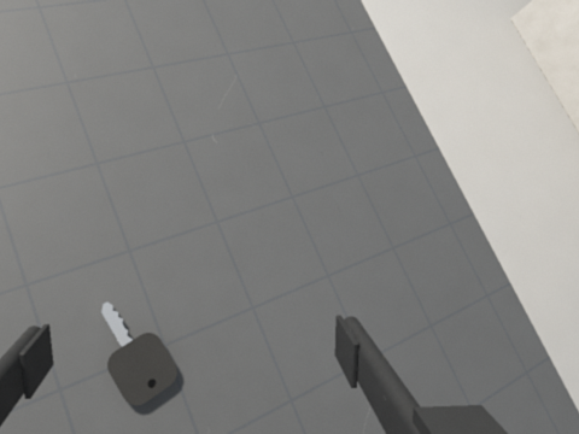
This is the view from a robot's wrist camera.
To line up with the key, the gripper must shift left.
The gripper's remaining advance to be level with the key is 0.04 m.
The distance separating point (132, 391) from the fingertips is 0.06 m.
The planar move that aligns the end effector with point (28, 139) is 0.09 m to the left and 0.07 m up.
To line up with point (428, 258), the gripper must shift right.
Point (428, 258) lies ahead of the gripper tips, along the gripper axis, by 0.11 m.
